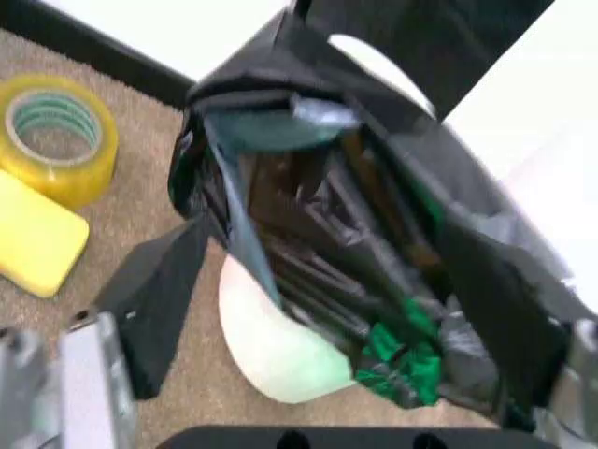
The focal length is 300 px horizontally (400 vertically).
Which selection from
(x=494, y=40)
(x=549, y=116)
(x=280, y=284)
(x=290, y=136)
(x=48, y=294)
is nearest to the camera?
(x=290, y=136)

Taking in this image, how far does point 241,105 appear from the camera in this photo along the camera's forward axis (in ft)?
0.593

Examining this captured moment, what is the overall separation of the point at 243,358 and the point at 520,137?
2.280 ft

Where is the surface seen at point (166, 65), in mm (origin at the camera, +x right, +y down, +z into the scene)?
(-201, -190, 467)

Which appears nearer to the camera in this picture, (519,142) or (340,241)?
(340,241)

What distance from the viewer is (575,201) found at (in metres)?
0.613

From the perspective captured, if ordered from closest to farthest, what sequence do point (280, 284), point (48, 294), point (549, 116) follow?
1. point (280, 284)
2. point (48, 294)
3. point (549, 116)

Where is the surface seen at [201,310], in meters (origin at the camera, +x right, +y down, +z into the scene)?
(-0.128, 0.082, 0.407)

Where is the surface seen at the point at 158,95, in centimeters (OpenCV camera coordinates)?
(-22.3, -16.0, 48.7)

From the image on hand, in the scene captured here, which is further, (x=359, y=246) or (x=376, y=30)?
(x=376, y=30)

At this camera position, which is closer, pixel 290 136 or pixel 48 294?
pixel 290 136

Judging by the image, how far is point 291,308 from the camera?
0.801 feet

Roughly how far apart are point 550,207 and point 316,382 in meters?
0.634

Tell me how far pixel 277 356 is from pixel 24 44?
458 millimetres

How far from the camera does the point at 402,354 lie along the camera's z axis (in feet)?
0.757

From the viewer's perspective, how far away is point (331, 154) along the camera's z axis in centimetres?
19.1

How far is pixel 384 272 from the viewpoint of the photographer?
203mm

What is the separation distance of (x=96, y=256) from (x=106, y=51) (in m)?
0.234

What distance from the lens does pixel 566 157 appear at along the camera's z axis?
642 mm

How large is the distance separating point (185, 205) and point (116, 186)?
243mm

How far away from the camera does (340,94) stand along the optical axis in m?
0.180

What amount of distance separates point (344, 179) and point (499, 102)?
0.573 metres

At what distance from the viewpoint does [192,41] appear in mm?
448
